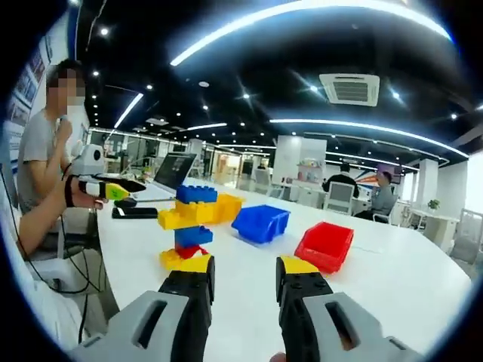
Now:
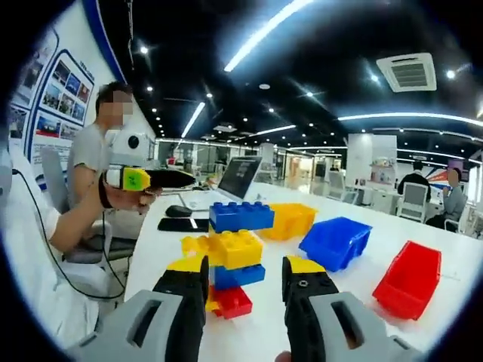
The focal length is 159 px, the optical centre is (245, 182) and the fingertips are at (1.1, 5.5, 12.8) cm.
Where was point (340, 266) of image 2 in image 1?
[266, 239]
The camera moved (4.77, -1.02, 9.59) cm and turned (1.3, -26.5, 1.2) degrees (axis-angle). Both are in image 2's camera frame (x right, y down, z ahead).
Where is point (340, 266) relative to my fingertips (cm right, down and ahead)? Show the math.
Same point in image 1: (266, 239)
Lens distortion: too large to triangulate
Depth ≈ 25.8 cm
Right of the camera ≈ 20.3 cm
Down from the camera ≈ 18.0 cm
Offset = (right, down, depth) - fingertips = (20.3, 18.0, 25.8) - (1.1, 5.5, 12.8) = (19.2, 12.5, 13.0) cm
Between the fingers? no
